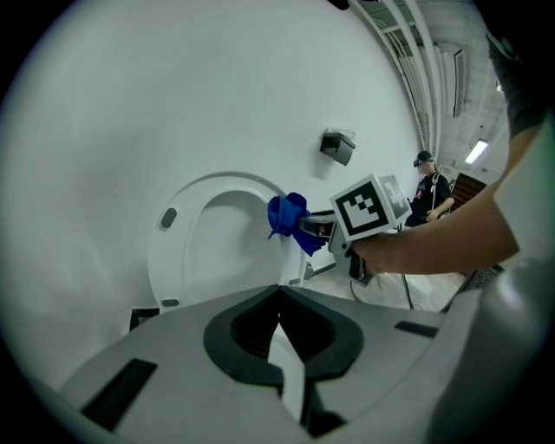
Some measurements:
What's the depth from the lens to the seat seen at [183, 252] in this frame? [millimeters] Estimated at 216 mm.
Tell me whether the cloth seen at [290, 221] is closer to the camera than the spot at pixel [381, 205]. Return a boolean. False
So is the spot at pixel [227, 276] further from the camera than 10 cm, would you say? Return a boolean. True
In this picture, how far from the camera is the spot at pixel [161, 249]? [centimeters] Estimated at 19.3 cm.
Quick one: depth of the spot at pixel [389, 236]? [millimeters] It's about 147 mm away.
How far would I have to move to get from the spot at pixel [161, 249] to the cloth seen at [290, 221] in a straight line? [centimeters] approx 25.9 cm
